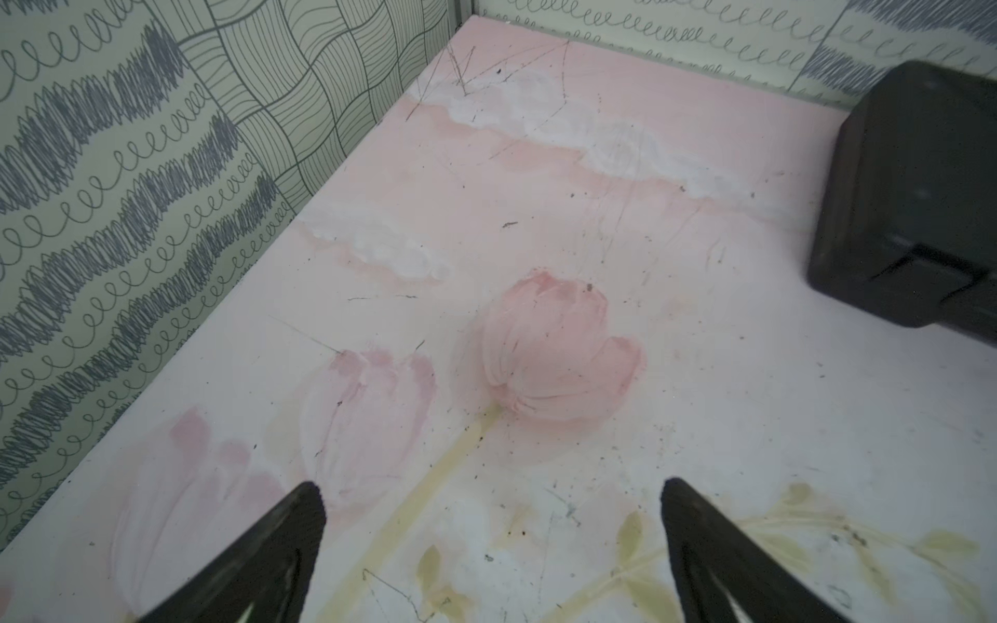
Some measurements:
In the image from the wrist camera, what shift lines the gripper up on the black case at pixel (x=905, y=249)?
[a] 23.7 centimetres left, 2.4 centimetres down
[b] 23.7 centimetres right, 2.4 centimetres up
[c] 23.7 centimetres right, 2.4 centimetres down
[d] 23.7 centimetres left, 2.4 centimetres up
[b]
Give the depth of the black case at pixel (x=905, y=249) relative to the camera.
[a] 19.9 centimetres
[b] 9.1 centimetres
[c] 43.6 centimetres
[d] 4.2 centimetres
[a]
